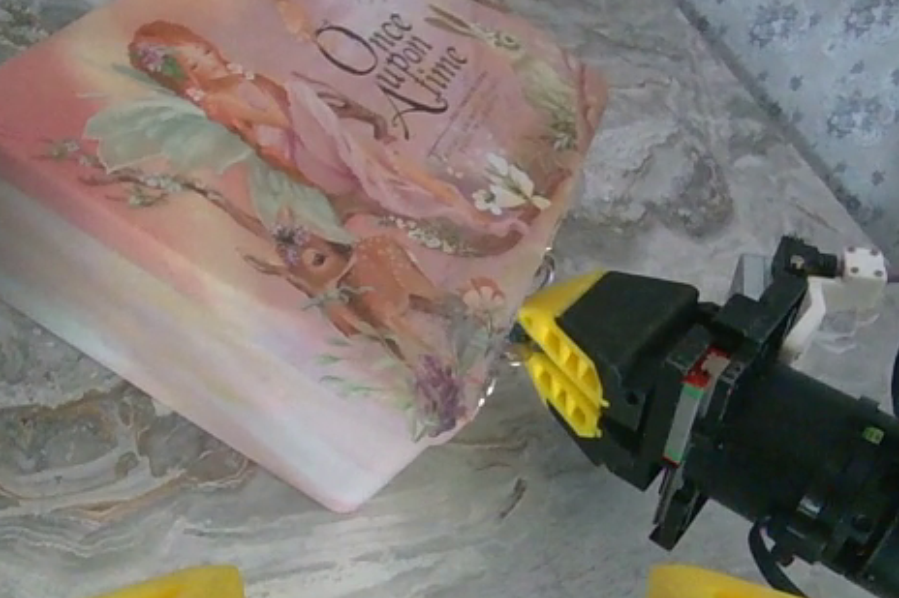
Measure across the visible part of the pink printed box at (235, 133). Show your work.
True size ≈ 17.6 cm
Opposite edges: (70, 25), (513, 315)
Apparent size = √((513 - 70)² + (315 - 25)²) = 529 px
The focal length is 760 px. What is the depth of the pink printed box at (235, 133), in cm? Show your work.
Distance from the camera = focal length × true size / apparent size = 760 × 17.6 / 529 = 25.3 cm
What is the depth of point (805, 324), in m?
0.28
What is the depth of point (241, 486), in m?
0.28
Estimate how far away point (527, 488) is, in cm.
34.1
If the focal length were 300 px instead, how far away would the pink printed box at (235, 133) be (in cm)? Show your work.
Distance from the camera = focal length × true size / apparent size = 300 × 17.6 / 529 = 10.0 cm
